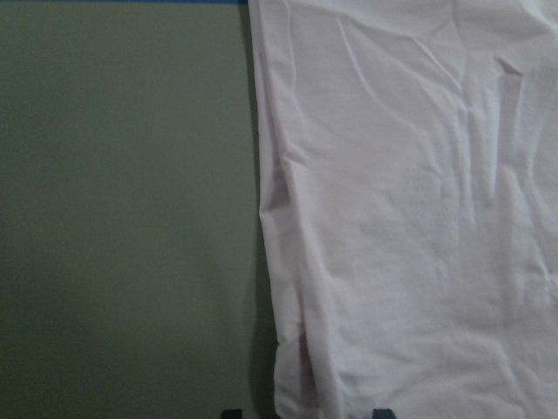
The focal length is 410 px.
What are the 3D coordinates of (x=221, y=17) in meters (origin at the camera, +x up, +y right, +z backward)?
(0.099, -0.030, -0.208)

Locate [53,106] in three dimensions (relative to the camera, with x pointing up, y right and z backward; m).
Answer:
(0.048, -0.103, -0.184)

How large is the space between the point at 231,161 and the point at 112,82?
6.7cm

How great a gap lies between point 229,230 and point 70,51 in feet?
0.372

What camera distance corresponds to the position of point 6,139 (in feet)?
0.582

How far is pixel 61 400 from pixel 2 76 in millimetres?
144

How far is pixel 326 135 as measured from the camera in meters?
0.200

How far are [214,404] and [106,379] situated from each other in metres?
0.044

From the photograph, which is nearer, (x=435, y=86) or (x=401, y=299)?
(x=401, y=299)

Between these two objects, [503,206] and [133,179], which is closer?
[133,179]

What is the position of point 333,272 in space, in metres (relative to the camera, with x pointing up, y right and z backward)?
(-0.027, 0.024, -0.182)

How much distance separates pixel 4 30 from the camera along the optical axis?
0.618 ft

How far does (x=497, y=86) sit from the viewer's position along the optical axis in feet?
0.740

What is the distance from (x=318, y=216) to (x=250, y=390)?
8.1 centimetres

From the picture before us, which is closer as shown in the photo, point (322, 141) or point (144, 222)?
point (144, 222)

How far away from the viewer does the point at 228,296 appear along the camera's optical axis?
177 mm

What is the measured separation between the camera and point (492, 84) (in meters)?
0.225

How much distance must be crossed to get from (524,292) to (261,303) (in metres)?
0.130

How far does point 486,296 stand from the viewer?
0.642 ft

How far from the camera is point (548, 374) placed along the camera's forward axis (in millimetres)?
192

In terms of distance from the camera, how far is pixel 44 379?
6.24 inches
